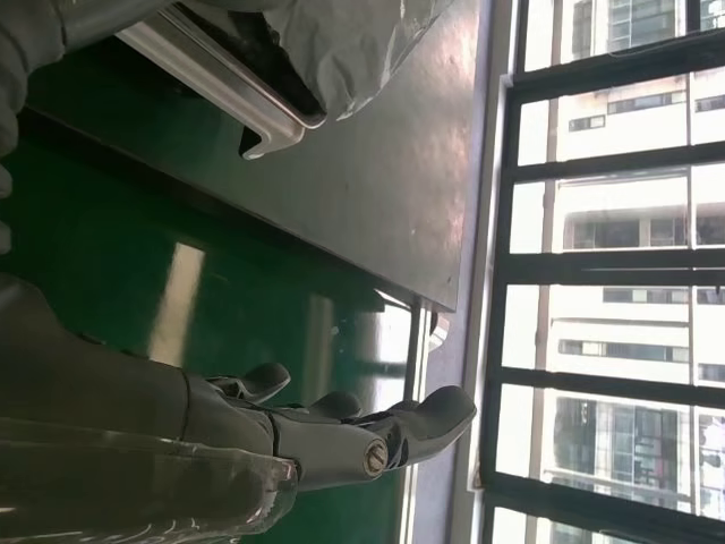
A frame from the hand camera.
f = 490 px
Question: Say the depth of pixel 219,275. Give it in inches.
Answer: 13.2 in or so.

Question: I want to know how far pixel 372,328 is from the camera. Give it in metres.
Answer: About 0.528 m.

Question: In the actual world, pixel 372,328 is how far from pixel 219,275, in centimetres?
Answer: Straight line: 22.8 cm.

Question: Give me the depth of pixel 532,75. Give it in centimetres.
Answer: I'd say 298.2 cm.

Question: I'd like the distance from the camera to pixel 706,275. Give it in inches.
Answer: Roughly 93.6 in.

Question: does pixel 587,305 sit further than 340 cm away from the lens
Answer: no

